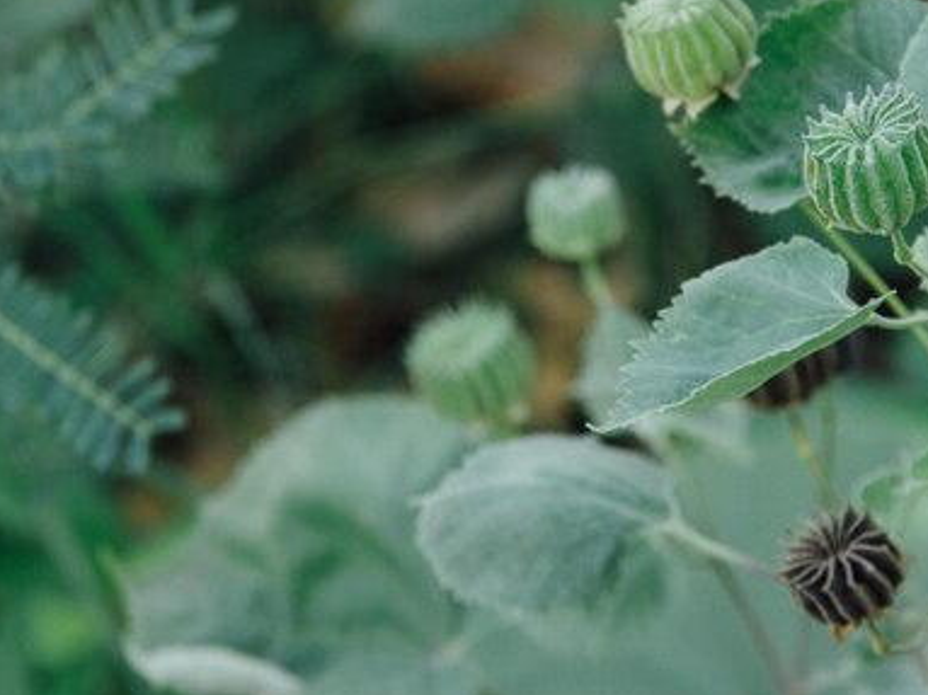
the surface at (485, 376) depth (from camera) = 47 cm
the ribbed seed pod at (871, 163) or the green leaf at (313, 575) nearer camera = the ribbed seed pod
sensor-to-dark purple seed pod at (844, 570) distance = 39 cm
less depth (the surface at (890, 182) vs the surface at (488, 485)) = the surface at (890, 182)
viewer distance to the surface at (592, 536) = 43 cm
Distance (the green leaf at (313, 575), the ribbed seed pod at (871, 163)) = 17 cm
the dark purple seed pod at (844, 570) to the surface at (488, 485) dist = 6 cm
